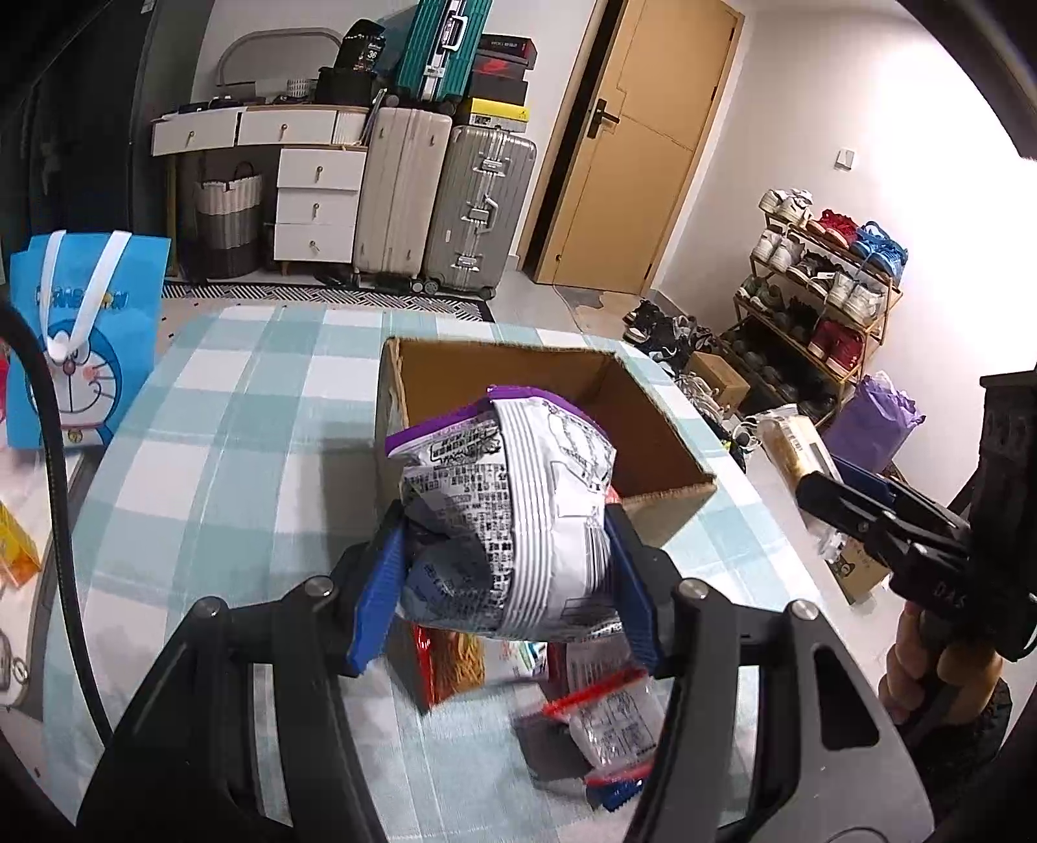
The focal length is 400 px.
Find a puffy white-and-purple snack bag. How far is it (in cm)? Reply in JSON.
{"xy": [505, 481], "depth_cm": 9.9}
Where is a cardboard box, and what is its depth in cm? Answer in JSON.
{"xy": [714, 370], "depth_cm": 170.1}
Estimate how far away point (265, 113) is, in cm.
114.1
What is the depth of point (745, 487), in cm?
48.8
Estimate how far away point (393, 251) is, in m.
1.815
